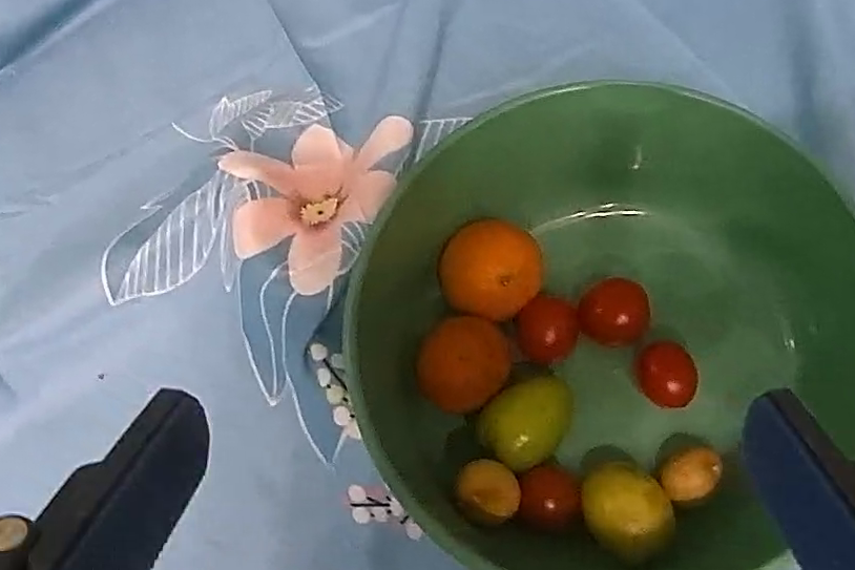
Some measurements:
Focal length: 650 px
### The blue flowered cloth located at (105, 173): which way does the green bowl located at (666, 187) have to move to get there, right or left?
left

### In camera-relative terms, what left/right, up/down and forward/back movement carries the red tomato located at (613, 311) to the position of the green bowl located at (666, 187)?
right by 3.0 cm, then up by 5.4 cm, then forward by 2.5 cm

### Is the width of the red tomato located at (613, 311) shorter than 1.7 cm?
nope

### Moving the blue flowered cloth located at (105, 173) toward the red tomato located at (613, 311): up or down, as seen in the picture?
down

